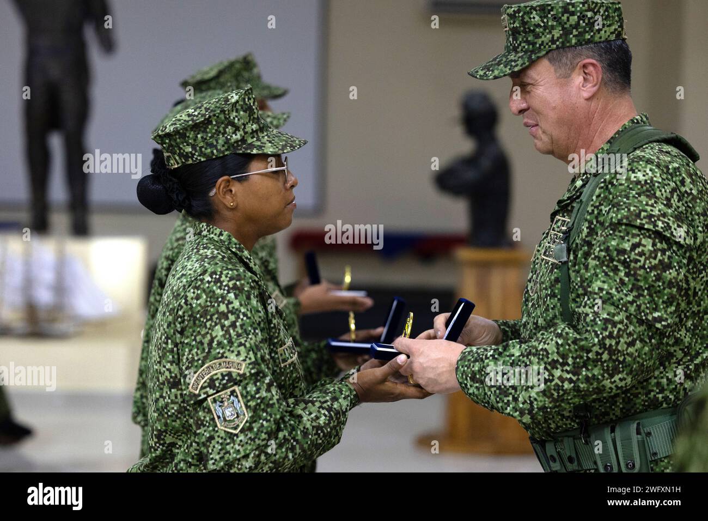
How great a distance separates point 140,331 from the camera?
641 cm

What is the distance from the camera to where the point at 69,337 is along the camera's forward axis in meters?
6.18

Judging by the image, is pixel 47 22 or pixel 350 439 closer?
pixel 350 439

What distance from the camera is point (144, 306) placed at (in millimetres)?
7066

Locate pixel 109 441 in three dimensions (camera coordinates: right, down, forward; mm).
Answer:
(-1529, 1130, 5645)

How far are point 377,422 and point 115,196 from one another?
4.68m

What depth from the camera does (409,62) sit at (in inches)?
395

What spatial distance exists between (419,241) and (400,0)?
8.85 feet

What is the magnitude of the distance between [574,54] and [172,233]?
1330mm

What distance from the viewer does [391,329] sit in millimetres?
2350

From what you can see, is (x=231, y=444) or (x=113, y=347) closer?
(x=231, y=444)

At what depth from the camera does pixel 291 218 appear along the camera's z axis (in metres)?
2.12

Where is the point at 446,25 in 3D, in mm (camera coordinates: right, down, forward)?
(1031, -2604, 10016)

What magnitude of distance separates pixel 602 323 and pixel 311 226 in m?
8.48

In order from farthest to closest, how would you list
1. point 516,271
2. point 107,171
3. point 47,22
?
point 107,171, point 47,22, point 516,271

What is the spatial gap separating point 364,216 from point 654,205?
847cm

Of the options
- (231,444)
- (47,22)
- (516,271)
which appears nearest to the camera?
(231,444)

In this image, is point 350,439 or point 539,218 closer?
point 350,439

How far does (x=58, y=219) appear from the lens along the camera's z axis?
32.7 feet

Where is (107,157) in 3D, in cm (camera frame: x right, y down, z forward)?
(-273, -114, 998)

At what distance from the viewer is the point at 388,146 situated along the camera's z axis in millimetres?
10125

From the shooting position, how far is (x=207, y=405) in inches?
67.1

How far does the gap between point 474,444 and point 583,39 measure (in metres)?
4.09
